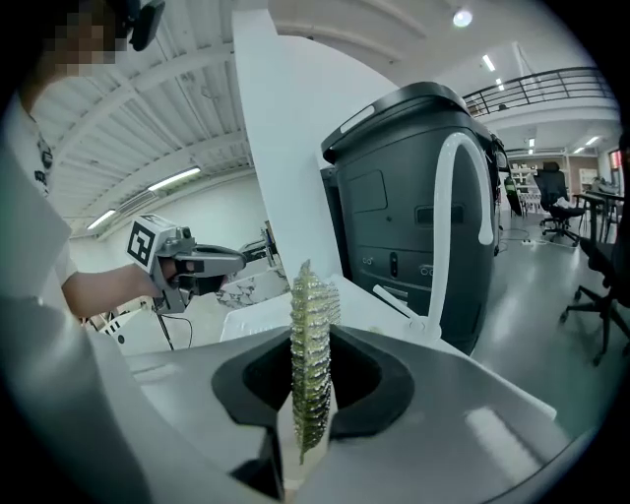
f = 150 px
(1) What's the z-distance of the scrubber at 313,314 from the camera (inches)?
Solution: Approx. 3.3 in.
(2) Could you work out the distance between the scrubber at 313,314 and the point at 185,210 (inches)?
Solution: Approx. 180.9 in.
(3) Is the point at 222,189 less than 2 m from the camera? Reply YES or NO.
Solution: NO.
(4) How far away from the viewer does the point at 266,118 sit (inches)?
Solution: Approx. 17.7 in.
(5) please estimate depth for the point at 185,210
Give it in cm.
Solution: Approx. 304.0 cm.
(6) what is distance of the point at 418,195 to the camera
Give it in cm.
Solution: Approx. 31.8 cm.
